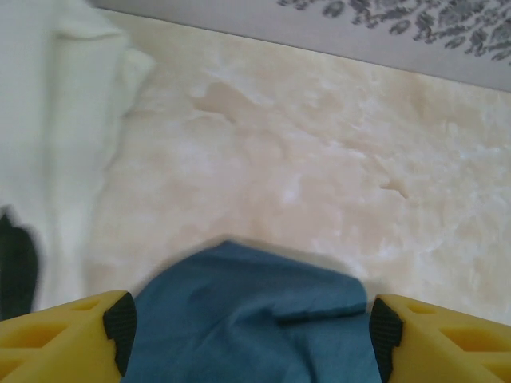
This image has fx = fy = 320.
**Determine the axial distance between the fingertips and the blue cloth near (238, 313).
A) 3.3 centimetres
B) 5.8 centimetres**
B) 5.8 centimetres

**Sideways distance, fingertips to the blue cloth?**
left by 0.8 centimetres

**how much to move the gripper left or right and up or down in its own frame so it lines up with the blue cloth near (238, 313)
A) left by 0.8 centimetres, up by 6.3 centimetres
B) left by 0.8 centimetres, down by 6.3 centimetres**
B) left by 0.8 centimetres, down by 6.3 centimetres

